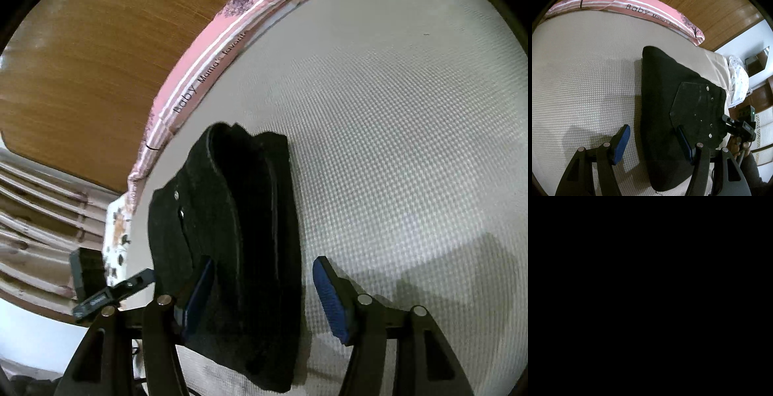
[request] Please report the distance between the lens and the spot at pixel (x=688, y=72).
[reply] The camera is 16.7 centimeters from the spot at pixel (x=688, y=72).
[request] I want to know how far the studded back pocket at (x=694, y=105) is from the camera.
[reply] Roughly 16.0 centimeters.
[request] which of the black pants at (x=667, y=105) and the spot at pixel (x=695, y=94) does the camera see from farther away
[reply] My answer is the spot at pixel (x=695, y=94).
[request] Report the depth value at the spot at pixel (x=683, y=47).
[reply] It's 33.9 centimeters away.
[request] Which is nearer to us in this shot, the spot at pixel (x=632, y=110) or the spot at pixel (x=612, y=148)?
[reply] It's the spot at pixel (x=612, y=148).
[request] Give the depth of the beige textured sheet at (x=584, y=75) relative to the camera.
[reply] I'd say 12.0 centimeters.
